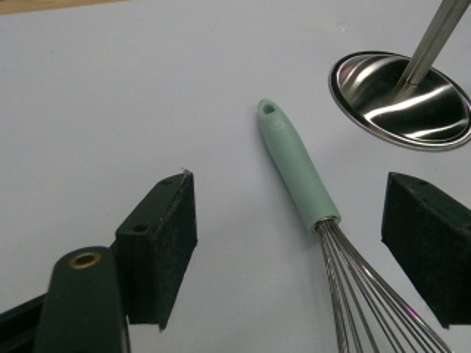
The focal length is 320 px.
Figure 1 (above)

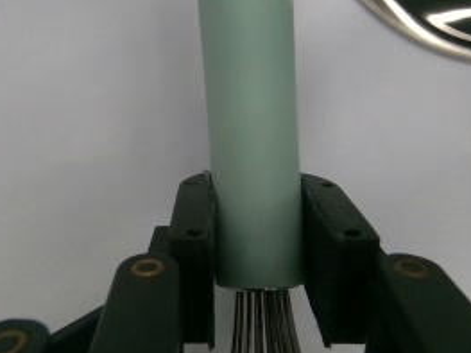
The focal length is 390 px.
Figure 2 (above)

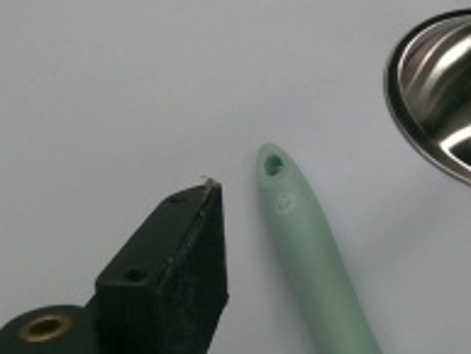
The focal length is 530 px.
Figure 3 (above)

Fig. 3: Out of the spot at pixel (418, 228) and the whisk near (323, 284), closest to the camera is the whisk near (323, 284).
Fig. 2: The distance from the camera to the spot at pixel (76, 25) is fourteen centimetres.
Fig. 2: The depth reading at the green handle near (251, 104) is eight centimetres.
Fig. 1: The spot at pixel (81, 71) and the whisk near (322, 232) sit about twenty-five centimetres from each other.
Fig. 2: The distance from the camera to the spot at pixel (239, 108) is nine centimetres.
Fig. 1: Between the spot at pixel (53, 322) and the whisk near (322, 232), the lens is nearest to the spot at pixel (53, 322).
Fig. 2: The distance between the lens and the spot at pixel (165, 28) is fifteen centimetres.
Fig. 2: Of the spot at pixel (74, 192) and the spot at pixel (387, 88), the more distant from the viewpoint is the spot at pixel (387, 88).
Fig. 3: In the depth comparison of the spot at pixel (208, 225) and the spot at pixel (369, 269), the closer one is the spot at pixel (208, 225).
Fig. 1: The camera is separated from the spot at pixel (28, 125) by twenty-five centimetres.
